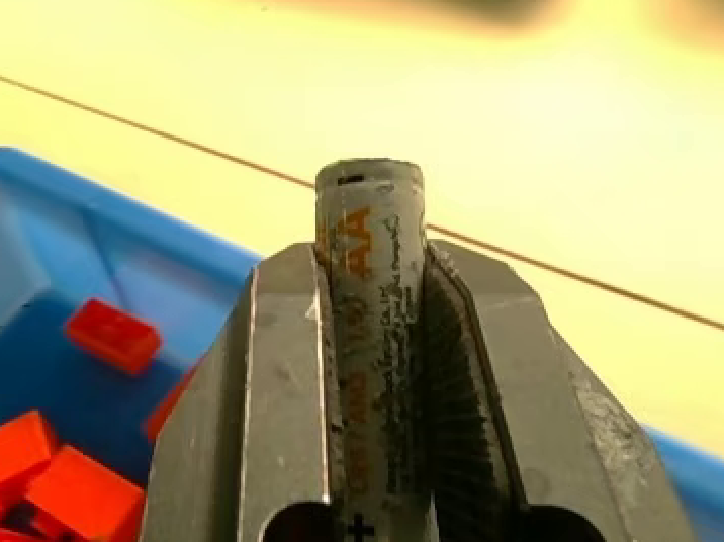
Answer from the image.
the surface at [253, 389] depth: 0.067 metres.
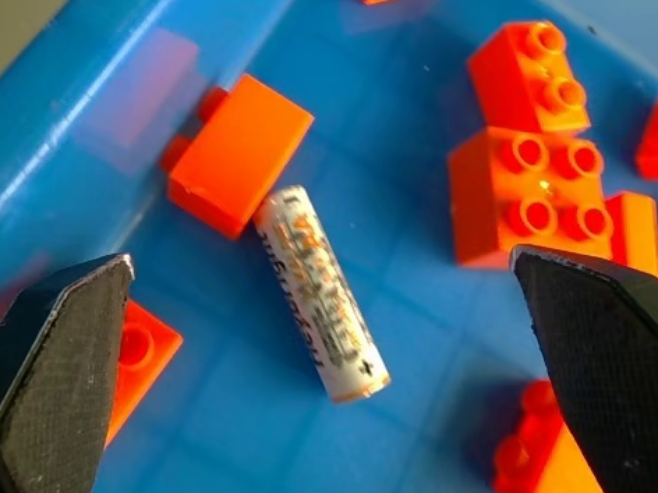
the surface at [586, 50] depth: 0.184 metres.
